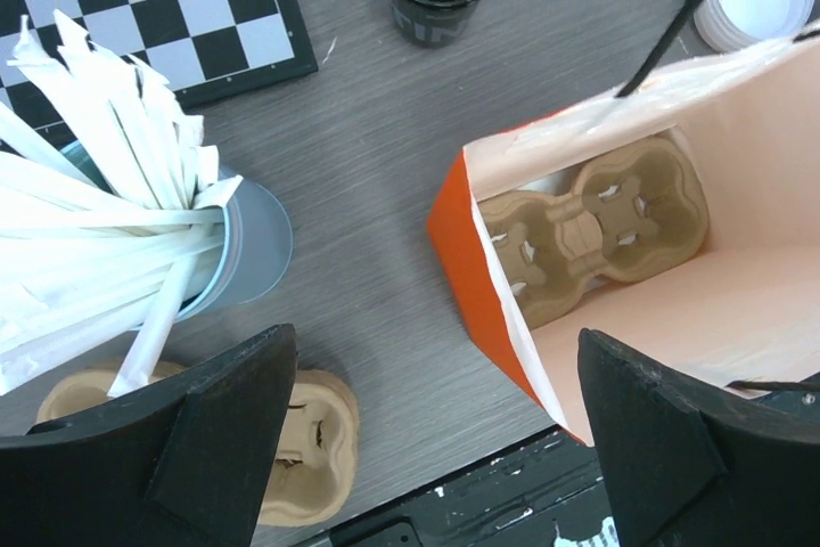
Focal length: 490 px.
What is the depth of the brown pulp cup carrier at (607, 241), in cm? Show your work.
Actual size ≈ 9.7 cm
Opposite edges: (580, 172), (623, 282)
Apparent size = sqrt((623 - 580)^2 + (282 - 172)^2) = 118 px
Distance = focal length * actual size / apparent size = 490 * 9.7 / 118 = 40.3 cm
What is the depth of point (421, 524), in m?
0.432
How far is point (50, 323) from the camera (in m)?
0.207
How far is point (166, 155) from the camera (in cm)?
24.2
